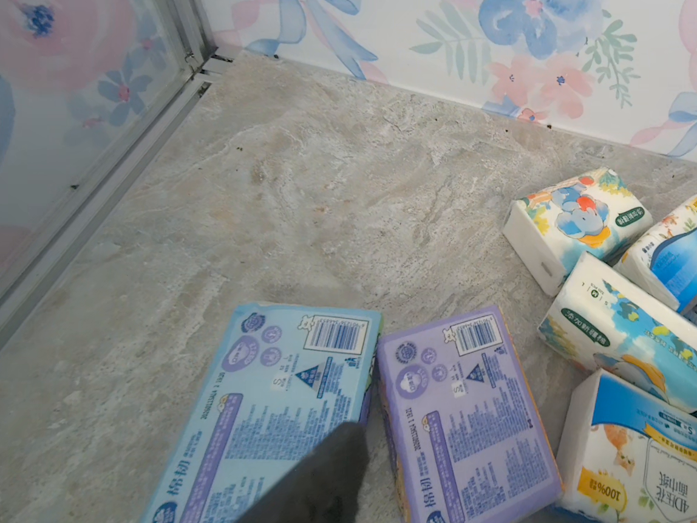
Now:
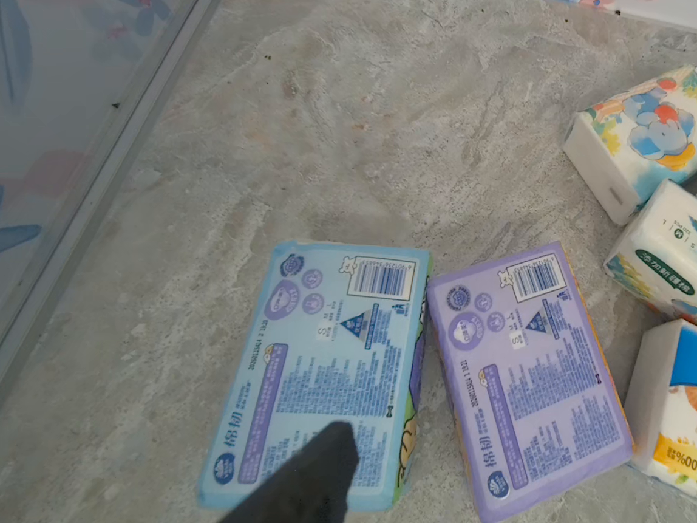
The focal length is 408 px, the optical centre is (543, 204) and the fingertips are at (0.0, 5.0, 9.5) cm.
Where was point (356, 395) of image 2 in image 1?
[305, 440]
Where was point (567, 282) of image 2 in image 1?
[503, 338]
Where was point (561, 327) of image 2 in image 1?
[497, 377]
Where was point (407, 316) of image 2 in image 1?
[358, 368]
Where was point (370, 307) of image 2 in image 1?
[324, 360]
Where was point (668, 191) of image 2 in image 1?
[586, 259]
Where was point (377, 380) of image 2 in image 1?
[326, 426]
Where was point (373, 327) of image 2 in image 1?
[326, 378]
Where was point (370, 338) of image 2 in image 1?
[322, 388]
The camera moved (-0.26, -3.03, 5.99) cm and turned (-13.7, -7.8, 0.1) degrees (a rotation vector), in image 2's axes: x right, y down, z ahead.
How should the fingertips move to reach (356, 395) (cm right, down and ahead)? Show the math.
Same point in image 1: (305, 440)
Lens distortion: small
With the camera's turn undone = (305, 440) rotated by (13.7, 7.8, -0.1) degrees = (393, 314)
Shift in y = 314 - 395 = -81 px
Pixels from centre = 314 - 204 = 110 px
Depth = (focal length * move down - pixels from centre * move ahead) / shift = (408 * (-3.03) - 110 * 5.99) / (-81) = (-1236.24 - 658.9) / (-81) = -1895.14 / (-81) = 23.4 cm
Right of the camera: about -10.8 cm
Down from the camera: about 10.2 cm
From the fingertips = (right, down, depth) - fingertips = (-10.8, 10.2, 23.4) - (0.0, 5.0, 9.5) = (-10.8, 5.2, 13.9) cm
Between the fingers? no
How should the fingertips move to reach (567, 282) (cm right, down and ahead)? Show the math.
Same point in image 1: (503, 338)
Lens distortion: small, but non-square pixels can throw off triangulation
Estimated depth: about 28.1 cm
Right of the camera: about 1.6 cm
Down from the camera: about 5.0 cm
From the fingertips = (right, down, depth) - fingertips = (1.6, 5.0, 28.1) - (0.0, 5.0, 9.5) = (1.6, 0.0, 18.6) cm
Between the fingers? no
